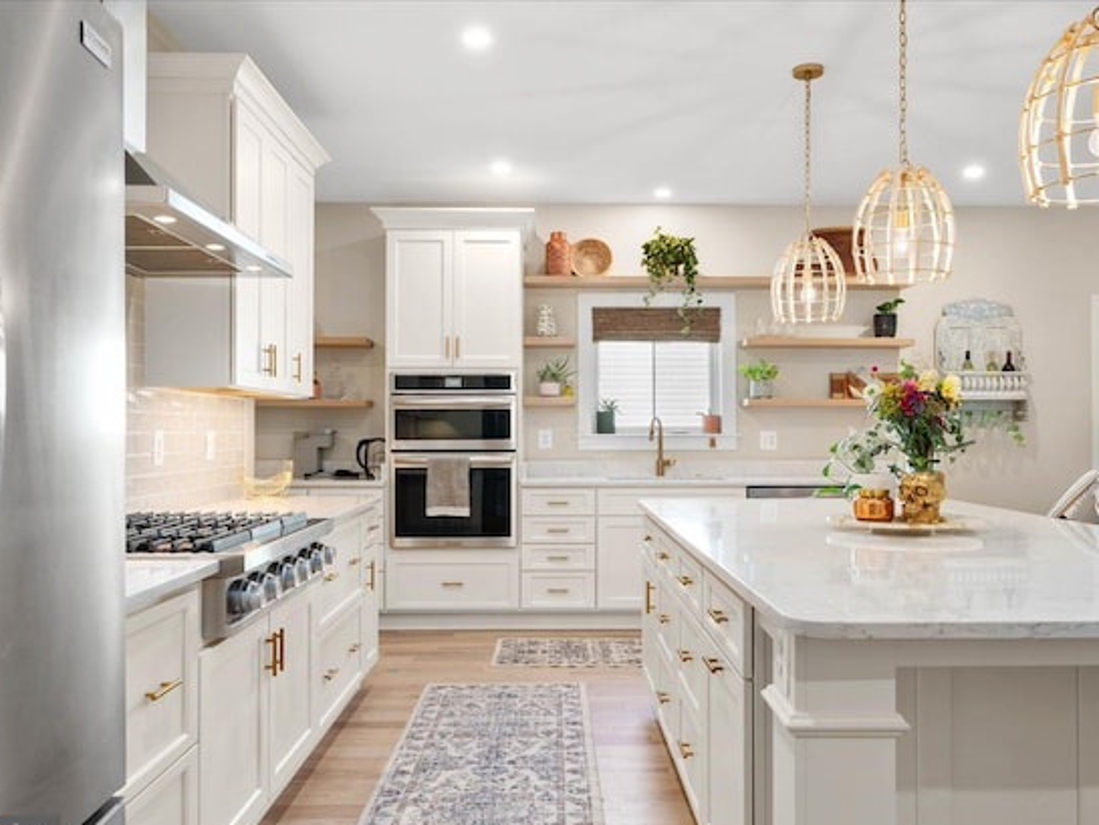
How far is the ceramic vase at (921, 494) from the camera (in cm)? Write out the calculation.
Edges: (921, 470), (921, 524)
Physical size ≈ 15.7 cm
Apparent size = 524 - 470 = 54 px
Focal length ≈ 810 px
Distance from the camera = focal length · physical size / apparent size = 810 · 15.7 / 54 = 235.5 cm
